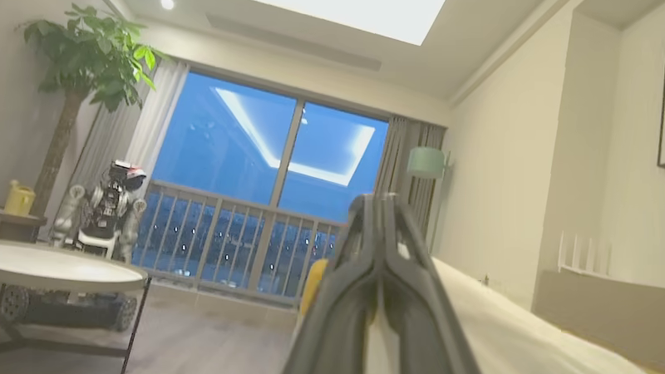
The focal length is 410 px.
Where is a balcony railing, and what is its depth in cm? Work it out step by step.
Pixel: (221, 243)
Opposite edges: (225, 291), (246, 202)
Size in the image = sqrt((246 - 225)**2 + (291 - 202)**2) = 91 px
True size ~ 68.8 cm
Distance from the camera = focal length * true size / size in the image = 410 * 68.8 / 91 = 310.0 cm
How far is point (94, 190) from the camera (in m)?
2.148
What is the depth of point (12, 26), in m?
2.168
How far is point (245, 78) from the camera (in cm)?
339.7
